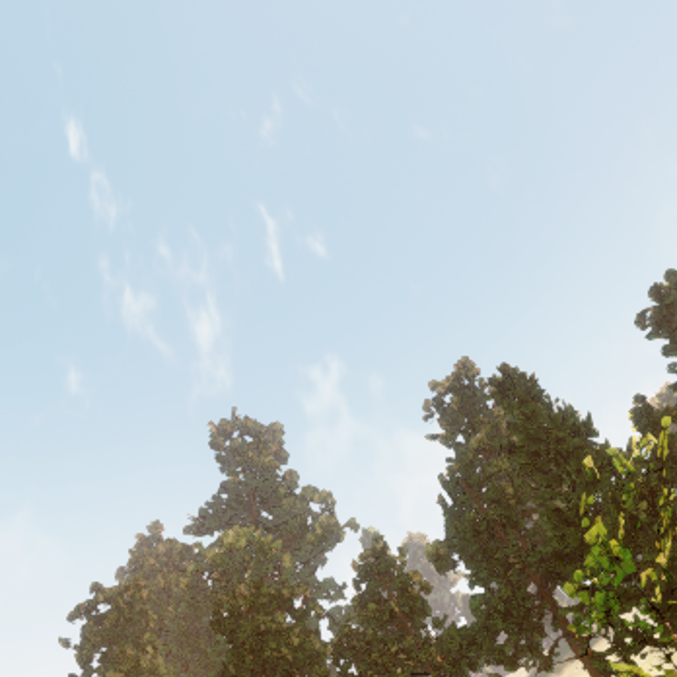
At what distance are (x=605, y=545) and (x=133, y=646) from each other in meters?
46.8

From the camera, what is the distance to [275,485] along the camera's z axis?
2838 inches

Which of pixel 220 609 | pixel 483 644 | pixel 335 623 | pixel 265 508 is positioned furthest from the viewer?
pixel 265 508

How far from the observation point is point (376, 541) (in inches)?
1965

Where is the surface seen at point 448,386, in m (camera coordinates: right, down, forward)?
(11.13, 5.26, 62.08)

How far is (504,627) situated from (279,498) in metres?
36.1

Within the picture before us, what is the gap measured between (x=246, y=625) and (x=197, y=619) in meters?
25.2

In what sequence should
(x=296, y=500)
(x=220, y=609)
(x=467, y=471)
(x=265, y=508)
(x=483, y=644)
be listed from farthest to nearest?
(x=265, y=508), (x=296, y=500), (x=467, y=471), (x=220, y=609), (x=483, y=644)

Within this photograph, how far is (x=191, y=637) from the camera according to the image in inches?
2499

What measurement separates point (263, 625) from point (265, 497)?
36.5 m

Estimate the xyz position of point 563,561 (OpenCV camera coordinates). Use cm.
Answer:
(1456, 1466, 3825)

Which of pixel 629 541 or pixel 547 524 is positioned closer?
pixel 629 541

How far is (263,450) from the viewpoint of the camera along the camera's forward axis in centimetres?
7354

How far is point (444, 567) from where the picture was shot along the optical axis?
5198cm

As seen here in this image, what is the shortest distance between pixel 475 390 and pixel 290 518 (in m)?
25.0

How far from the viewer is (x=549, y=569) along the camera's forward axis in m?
38.2

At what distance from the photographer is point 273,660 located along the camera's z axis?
1635 inches

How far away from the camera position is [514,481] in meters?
51.1

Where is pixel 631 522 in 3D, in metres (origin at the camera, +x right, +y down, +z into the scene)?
(17.73, 11.33, 35.76)

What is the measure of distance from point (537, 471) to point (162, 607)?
44396mm

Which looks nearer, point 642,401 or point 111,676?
point 642,401

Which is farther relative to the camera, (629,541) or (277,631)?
(277,631)

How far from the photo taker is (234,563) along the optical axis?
61.4m
